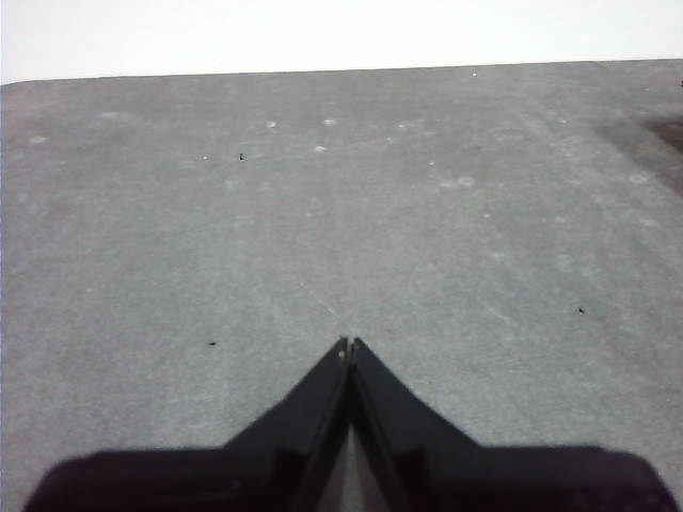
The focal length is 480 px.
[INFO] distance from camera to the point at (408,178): 43 cm
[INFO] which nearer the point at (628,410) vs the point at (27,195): The point at (628,410)
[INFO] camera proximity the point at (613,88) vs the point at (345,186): The point at (345,186)
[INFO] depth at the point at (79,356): 26 cm
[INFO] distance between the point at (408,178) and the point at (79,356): 29 cm
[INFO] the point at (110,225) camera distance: 37 cm
